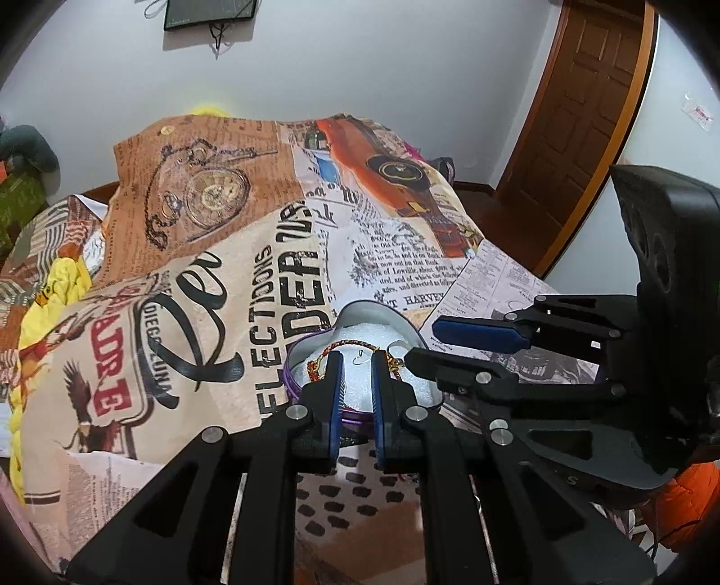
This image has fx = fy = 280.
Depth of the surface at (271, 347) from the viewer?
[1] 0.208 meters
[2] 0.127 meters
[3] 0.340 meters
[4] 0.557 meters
1

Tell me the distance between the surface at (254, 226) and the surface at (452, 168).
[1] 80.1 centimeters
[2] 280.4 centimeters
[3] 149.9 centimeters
3

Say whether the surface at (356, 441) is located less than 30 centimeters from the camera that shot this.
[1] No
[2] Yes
2

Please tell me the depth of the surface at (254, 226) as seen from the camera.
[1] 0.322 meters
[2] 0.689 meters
1

